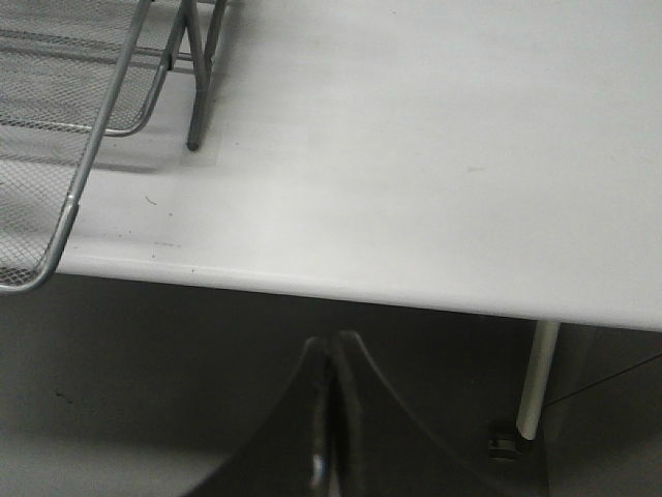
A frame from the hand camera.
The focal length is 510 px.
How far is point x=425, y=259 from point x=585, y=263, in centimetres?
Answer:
12.8cm
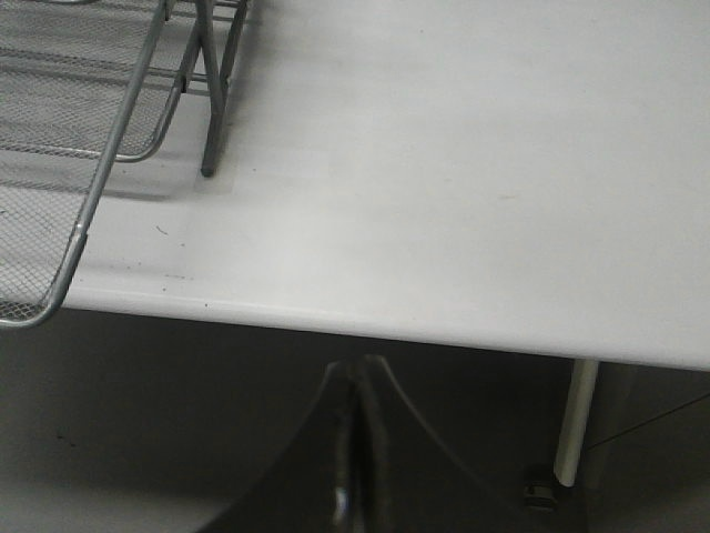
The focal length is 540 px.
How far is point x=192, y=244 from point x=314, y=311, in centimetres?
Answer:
10.5cm
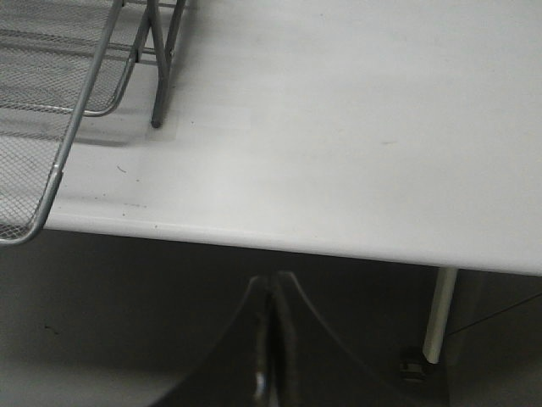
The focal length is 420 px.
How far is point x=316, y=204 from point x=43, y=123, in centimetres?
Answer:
28.8cm
